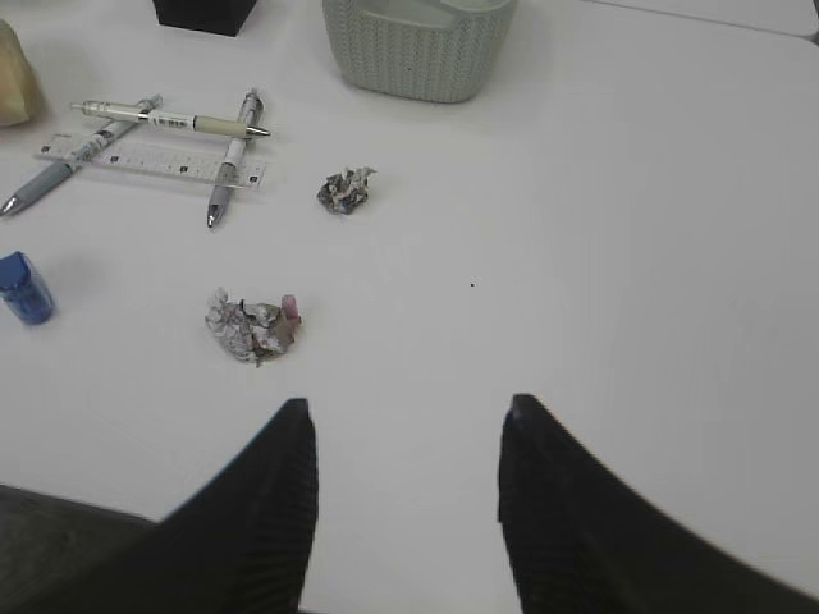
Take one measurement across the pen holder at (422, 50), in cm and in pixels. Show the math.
Real span: about 13.1 cm
Opposite edges: (333, 51), (498, 51)
Span in the image = 498 - 333 = 165 px
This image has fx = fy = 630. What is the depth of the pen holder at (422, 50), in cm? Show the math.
Distance from the camera = focal length * real span / span in the image = 630 * 13.1 / 165 = 50.0 cm
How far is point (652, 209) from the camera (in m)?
0.47
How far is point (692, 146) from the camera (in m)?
0.51
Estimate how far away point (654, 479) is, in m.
0.34
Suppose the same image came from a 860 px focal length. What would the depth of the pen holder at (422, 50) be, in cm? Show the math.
Distance from the camera = focal length * real span / span in the image = 860 * 13.1 / 165 = 68.3 cm
